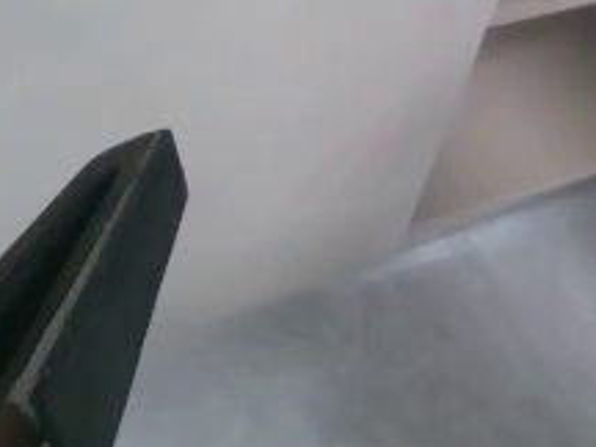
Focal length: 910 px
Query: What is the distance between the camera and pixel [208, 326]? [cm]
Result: 84 cm
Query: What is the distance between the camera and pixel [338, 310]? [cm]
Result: 86 cm
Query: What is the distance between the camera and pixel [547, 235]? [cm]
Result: 92 cm
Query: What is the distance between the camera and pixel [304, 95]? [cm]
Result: 50 cm
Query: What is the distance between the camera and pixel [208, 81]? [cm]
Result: 45 cm
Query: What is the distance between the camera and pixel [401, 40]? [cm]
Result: 49 cm
